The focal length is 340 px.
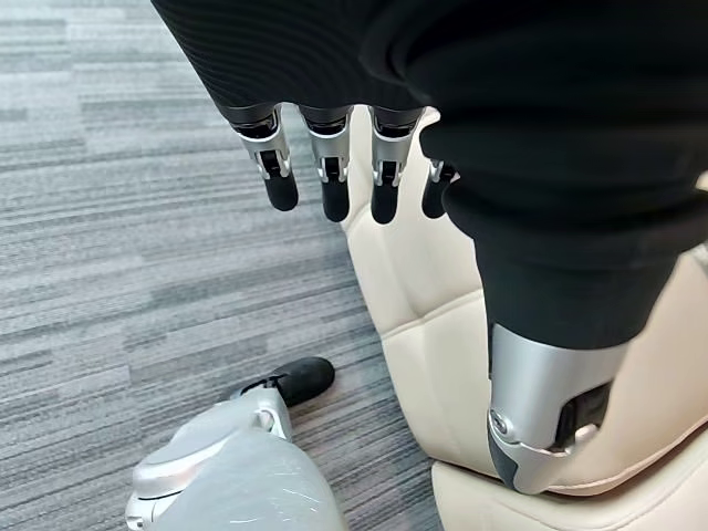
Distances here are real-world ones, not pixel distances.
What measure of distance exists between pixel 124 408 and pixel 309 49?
23.33 inches

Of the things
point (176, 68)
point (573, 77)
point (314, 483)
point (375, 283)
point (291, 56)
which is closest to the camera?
point (573, 77)

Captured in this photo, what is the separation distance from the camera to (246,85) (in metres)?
0.085

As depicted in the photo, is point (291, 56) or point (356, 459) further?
point (356, 459)

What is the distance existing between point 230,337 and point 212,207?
24.2 centimetres

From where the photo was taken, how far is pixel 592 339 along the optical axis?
6.2cm

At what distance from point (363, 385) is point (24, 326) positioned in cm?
51.7

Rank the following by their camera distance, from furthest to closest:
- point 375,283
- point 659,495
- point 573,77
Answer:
point 375,283 > point 659,495 > point 573,77

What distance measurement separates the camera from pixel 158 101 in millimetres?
660

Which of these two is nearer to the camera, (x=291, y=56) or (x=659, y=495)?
(x=291, y=56)

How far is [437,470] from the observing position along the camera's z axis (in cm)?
53.4

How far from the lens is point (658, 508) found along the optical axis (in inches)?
11.44

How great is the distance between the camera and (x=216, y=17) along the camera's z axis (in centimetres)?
6.5

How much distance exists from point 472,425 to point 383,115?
1.132 ft

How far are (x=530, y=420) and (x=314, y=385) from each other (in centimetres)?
51.0

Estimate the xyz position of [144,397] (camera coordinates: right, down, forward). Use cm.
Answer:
(-32.4, 16.7, 51.4)

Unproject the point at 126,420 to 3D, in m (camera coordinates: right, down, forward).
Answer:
(-0.340, 0.196, 0.499)

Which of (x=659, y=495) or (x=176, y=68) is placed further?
(x=176, y=68)

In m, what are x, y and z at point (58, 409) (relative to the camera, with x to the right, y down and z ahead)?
(-0.424, 0.174, 0.480)

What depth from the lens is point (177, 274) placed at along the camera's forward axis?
579 millimetres

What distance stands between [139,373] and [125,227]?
0.244 metres

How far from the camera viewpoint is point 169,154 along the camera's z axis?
636 millimetres

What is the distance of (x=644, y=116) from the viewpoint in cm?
4.3
